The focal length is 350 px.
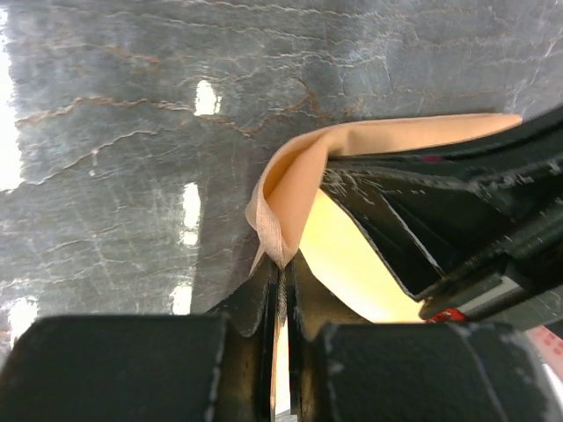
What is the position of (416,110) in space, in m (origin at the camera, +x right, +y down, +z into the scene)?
(0.078, -0.062, 0.207)

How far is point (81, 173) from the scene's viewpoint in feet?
0.47

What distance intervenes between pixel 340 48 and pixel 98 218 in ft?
0.46

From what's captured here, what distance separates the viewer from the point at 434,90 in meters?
0.20

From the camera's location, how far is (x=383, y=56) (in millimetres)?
179

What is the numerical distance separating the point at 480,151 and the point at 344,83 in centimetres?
7.8

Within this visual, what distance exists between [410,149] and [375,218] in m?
0.04

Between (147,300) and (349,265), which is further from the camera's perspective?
(349,265)

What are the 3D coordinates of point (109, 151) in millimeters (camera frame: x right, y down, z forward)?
(-74, -25, 143)

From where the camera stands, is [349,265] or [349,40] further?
[349,265]

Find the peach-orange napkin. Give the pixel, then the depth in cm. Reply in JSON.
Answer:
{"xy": [303, 163], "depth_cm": 17.0}

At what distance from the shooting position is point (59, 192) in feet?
0.47

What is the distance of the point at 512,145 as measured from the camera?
119 mm

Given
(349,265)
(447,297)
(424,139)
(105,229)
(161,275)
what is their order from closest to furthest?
(447,297) → (105,229) → (161,275) → (424,139) → (349,265)

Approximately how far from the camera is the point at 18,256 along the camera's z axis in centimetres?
14.7

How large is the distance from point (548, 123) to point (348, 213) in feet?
0.29

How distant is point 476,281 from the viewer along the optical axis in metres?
0.12

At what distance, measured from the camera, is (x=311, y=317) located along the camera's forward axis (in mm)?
78
